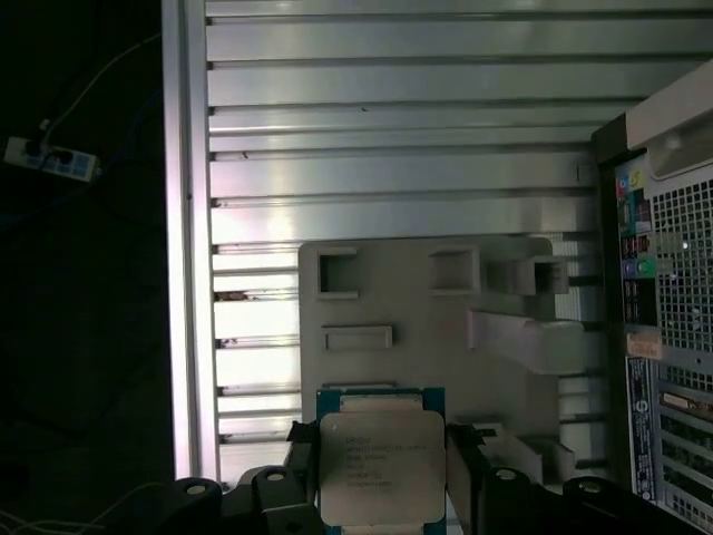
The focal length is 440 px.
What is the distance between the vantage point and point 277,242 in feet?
1.224

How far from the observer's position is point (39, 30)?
1.184 meters

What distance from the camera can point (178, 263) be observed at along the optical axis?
0.367 meters

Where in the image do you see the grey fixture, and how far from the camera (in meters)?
(423, 323), 0.369 meters

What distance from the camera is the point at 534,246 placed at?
1.234 feet

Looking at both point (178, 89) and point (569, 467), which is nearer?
point (569, 467)

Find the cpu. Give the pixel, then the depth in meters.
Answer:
(372, 474), 0.143 meters

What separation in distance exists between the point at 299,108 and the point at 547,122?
8.59 inches

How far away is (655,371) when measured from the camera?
339 mm

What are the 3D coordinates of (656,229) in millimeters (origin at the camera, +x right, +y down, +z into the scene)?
(223, -33, 324)

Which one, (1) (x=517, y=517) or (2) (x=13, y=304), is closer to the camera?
(1) (x=517, y=517)

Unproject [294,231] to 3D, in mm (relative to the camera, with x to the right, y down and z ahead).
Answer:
(-52, -35, 373)

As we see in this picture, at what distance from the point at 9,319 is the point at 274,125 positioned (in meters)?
1.158

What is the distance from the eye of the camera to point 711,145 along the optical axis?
0.908ft

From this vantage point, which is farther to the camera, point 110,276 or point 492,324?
point 110,276

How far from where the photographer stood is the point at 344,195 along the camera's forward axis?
14.87 inches

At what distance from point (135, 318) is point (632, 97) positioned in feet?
3.809

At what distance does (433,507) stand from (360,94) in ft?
1.086

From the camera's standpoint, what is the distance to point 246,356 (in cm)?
36.8
